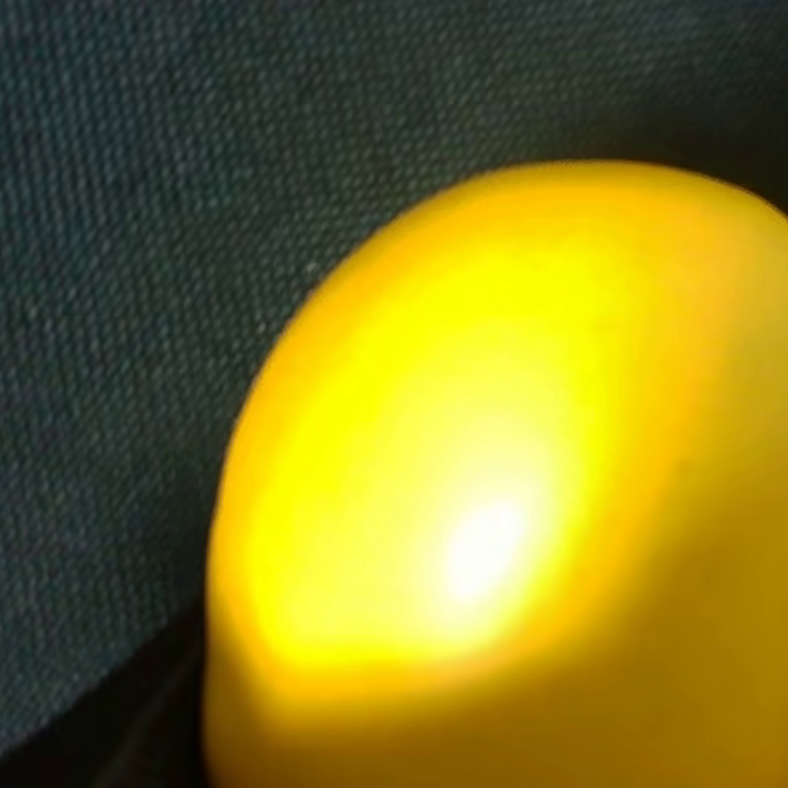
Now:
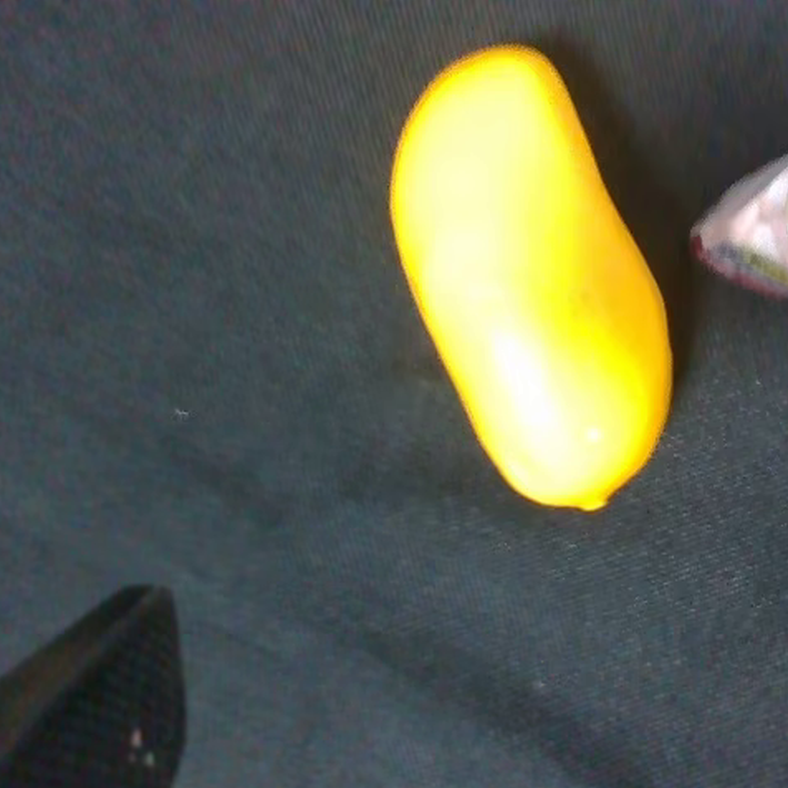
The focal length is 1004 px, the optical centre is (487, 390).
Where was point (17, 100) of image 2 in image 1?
out of view
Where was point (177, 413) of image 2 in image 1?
out of view
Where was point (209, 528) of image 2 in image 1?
out of view
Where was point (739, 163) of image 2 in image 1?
out of view
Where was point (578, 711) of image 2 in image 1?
out of view
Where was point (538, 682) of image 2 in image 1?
out of view
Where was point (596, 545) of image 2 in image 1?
out of view
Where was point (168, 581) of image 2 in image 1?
out of view
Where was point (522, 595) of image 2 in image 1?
out of view
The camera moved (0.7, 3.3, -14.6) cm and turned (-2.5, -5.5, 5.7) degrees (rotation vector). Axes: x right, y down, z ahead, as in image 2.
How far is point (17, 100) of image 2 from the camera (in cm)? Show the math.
Match in image 1: out of view, so can't triangulate
Estimated depth ≈ 28.4 cm
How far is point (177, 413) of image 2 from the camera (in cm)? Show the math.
Match in image 1: out of view, so can't triangulate
Estimated depth ≈ 29.5 cm
